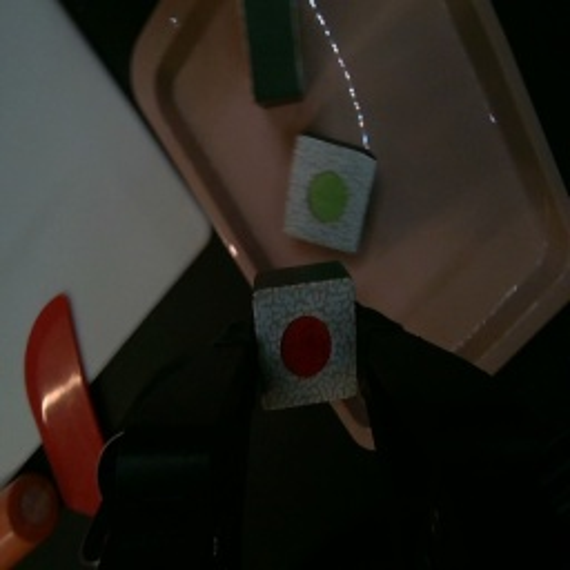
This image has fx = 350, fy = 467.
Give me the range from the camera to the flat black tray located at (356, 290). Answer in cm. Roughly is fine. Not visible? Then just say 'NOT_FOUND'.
NOT_FOUND

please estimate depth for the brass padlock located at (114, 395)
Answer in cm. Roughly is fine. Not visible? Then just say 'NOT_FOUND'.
NOT_FOUND

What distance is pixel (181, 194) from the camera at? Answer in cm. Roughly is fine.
Approx. 19 centimeters

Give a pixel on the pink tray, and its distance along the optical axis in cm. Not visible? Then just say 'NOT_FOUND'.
(444, 159), 19 centimeters

